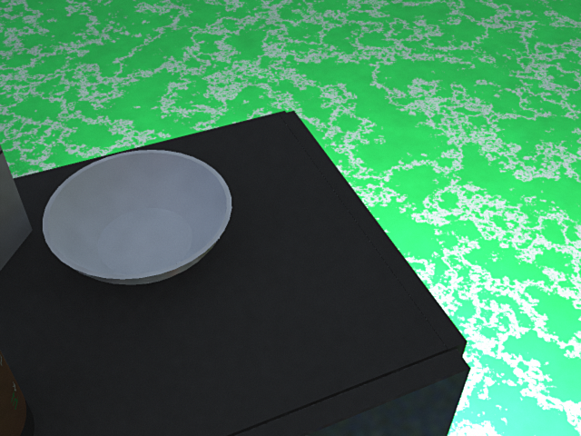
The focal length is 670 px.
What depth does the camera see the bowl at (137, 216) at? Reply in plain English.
About 43.4 centimeters.
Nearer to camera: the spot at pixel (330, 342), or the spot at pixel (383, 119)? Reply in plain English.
It looks like the spot at pixel (330, 342) is nearer.
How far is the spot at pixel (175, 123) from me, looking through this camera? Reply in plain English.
The camera is 146.2 centimeters from the spot at pixel (175, 123).
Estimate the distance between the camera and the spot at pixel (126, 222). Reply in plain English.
The camera is 43.0 centimeters from the spot at pixel (126, 222).
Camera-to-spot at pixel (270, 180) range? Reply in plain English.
Estimated at 46.7 centimeters.
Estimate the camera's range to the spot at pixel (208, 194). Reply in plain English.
It's about 42.6 centimeters away.
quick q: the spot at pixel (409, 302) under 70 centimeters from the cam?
yes
